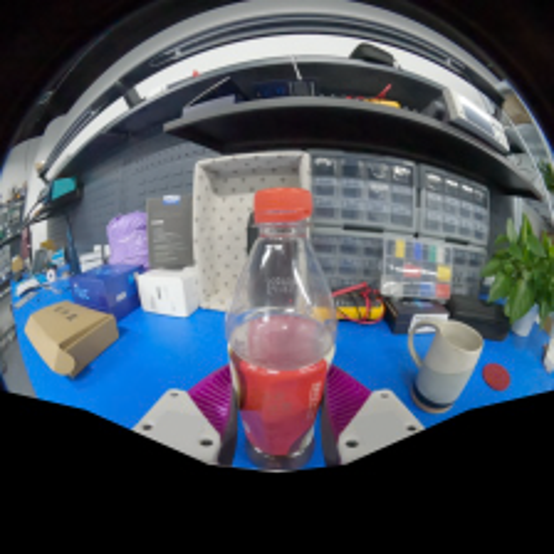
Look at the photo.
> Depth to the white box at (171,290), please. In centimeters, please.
45.1 centimeters
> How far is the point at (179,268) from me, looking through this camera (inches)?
20.8 inches
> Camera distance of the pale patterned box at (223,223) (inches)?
20.5 inches
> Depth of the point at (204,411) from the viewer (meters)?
0.081 meters
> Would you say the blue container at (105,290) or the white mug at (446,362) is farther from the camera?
The blue container
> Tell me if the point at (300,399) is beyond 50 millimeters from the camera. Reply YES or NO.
YES
